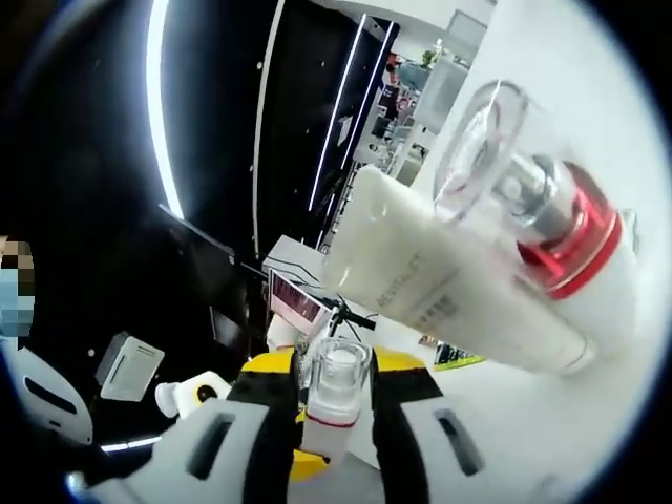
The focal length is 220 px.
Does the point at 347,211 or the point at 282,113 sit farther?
the point at 282,113

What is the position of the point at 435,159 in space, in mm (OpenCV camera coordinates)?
(410, -375, 776)

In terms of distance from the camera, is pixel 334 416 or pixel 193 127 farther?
pixel 193 127

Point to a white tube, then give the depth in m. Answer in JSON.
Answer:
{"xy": [452, 278], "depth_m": 0.061}

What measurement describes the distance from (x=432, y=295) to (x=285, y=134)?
12.344 feet

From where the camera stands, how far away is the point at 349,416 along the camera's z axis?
0.286 feet

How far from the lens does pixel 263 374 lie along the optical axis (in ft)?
0.256

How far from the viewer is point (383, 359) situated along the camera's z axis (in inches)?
3.61

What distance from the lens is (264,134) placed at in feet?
9.108

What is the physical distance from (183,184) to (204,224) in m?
0.725

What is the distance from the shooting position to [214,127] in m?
1.897

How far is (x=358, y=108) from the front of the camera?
183.62 inches

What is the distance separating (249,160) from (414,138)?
7.091 feet

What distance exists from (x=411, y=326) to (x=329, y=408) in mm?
58

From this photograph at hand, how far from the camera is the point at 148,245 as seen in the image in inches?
68.10

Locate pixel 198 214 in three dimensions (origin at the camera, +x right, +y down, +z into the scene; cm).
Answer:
(-170.8, -46.4, 239.7)

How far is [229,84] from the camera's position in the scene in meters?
1.664

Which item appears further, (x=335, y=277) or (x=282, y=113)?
(x=282, y=113)
